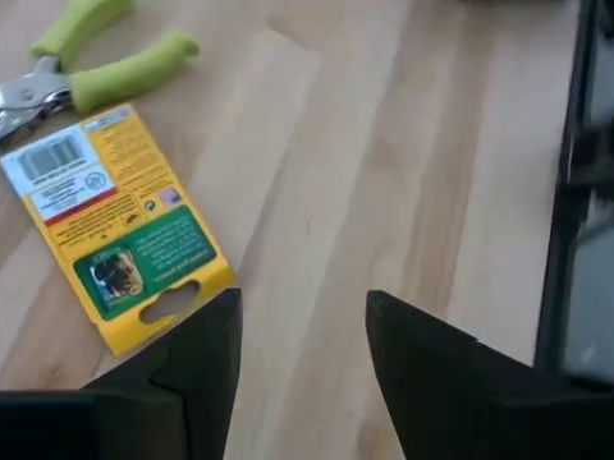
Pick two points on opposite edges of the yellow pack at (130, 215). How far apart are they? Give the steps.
Real size: about 6.9 cm
Edge pixels: (57, 259), (182, 186)
Size in pixels = sqrt((182 - 57)^2 + (259 - 186)^2) = 145 px
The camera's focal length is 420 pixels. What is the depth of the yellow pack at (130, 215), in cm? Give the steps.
Distance from the camera = focal length * real size / size in pixels = 420 * 6.9 / 145 = 20.0 cm
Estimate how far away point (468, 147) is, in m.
0.282
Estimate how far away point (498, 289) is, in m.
0.259
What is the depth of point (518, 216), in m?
0.277
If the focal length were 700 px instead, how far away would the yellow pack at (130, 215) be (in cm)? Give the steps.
Distance from the camera = focal length * real size / size in pixels = 700 * 6.9 / 145 = 33.3 cm
